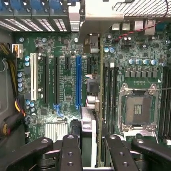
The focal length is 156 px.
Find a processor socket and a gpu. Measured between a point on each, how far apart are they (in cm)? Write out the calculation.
Processor socket: pixel (136, 108), depth ≈ 29.9 cm
Gpu: pixel (87, 120), depth ≈ 13.1 cm
Offset in the image plane ≈ 10.6 cm
Depth offset = 29.9 - 13.1 = 16.8 cm
Straight-line distance = √(offset in the image plane² + depth offset²) = √(10.6² + 16.8²) = 19.9 cm
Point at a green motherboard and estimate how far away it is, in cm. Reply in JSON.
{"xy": [65, 88], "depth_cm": 29.4}
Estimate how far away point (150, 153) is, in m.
0.091
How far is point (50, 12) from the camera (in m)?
0.175
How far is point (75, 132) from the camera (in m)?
0.125
